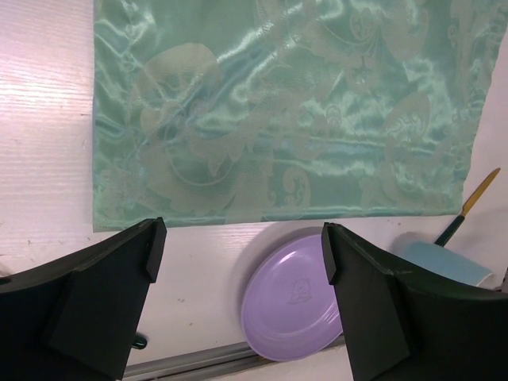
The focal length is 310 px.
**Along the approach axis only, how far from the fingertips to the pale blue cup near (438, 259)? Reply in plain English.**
The along-axis distance from the fingertips to the pale blue cup near (438, 259) works out to 14.3 centimeters.

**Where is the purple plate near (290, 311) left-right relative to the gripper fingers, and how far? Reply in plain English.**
To line the gripper up with the purple plate near (290, 311), it needs to move 5.8 centimeters right.

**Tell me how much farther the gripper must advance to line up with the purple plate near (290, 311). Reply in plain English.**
Counting only the direction the gripper points, the purple plate near (290, 311) is ahead of the jaw tips by 7.3 centimeters.

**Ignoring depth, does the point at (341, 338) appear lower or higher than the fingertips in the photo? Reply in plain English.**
In the photo, the point at (341, 338) appears lower than the fingertips.

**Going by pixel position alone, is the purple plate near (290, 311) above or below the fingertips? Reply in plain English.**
The purple plate near (290, 311) appears below the fingertips in the photo.

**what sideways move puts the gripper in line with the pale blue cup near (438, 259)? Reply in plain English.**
The off-center distance of the pale blue cup near (438, 259) from the gripper centerline is 28.8 centimeters right.

